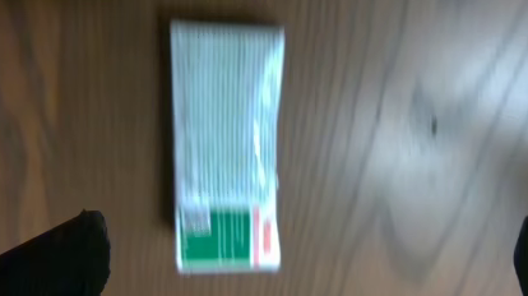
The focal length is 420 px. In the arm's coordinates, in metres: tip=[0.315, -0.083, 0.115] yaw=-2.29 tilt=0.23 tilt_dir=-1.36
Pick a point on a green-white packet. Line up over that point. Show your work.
Green-white packet: at (226, 146)
Where the gripper would land: (281, 120)
Error right in the image ≈ -0.025 m
Error up in the image ≈ -0.010 m
Image right, in the arm's axes = (cos(yaw), sin(yaw)) = (cos(-2.29), sin(-2.29)) = (-0.659, -0.752)
Image up, in the arm's axes = (-sin(yaw), cos(yaw)) = (0.752, -0.659)
Move = error right * image right + error up * image up = -0.025 * (-0.659, -0.752) + (-0.010) * (0.752, -0.659) = (0.009, 0.025) m
Goal = tip + move = (0.315, -0.083) + (0.009, 0.025) = (0.324, -0.058) m
Distance to move = sqrt(0.009^2 + 0.025^2) = 0.027 m
Lined up before the move (within 0.02 m)? 0.027 >= 0.02, so no
